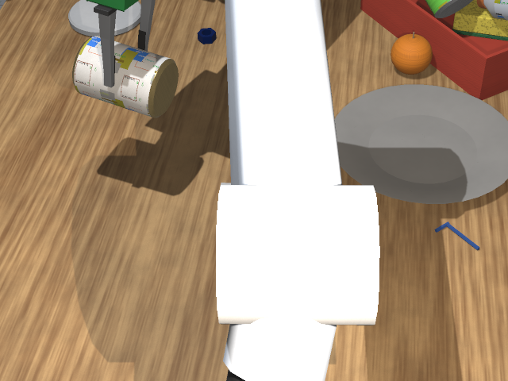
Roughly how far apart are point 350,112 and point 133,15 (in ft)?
1.411

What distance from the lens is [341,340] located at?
3.315 ft

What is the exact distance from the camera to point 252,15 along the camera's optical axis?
581mm

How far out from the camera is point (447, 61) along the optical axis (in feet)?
4.451

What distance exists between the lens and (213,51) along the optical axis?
143.4cm

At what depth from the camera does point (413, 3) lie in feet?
4.544

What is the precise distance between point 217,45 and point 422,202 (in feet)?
1.557

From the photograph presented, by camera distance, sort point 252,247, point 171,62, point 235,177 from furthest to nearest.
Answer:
point 171,62 > point 235,177 > point 252,247

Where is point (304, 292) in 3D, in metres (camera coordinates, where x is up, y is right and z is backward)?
(-0.055, 0.027, -0.488)

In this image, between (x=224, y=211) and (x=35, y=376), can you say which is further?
(x=35, y=376)

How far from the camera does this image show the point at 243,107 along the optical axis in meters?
0.556

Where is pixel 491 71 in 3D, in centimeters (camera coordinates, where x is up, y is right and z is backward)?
(16.9, 33.8, -129.7)

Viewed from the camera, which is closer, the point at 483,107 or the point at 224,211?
the point at 224,211

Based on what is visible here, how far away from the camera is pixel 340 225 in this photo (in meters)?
0.487

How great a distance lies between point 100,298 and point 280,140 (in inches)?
23.31

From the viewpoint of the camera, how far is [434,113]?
4.256 feet

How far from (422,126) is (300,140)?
2.567 feet
